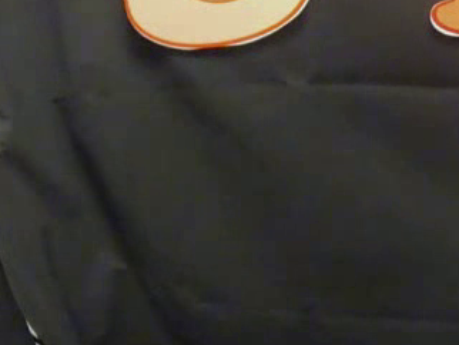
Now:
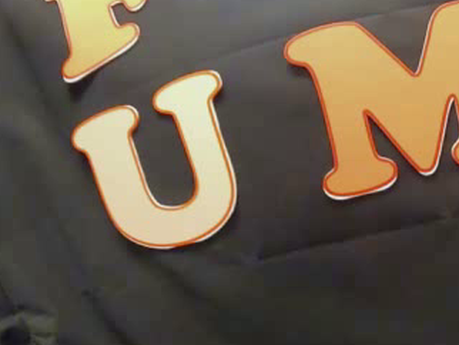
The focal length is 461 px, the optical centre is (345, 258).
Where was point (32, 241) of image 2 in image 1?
[18, 29]
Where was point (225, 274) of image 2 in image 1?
[257, 96]
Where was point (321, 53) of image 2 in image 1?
out of view
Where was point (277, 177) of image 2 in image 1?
out of view
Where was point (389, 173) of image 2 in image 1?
out of view
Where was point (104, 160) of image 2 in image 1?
out of view
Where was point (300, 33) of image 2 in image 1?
out of view
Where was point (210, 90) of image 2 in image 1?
out of view
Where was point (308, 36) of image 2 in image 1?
out of view
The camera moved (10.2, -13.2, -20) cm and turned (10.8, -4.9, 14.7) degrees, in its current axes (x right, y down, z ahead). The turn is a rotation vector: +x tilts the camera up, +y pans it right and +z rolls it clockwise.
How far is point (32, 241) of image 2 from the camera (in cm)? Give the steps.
In image 1: (18, 29)
Lens distortion: too large to triangulate
Depth by eye ~ 77.5 cm
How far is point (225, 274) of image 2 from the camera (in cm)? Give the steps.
In image 1: (257, 96)
Lens distortion: too large to triangulate
Depth by eye ~ 79.4 cm
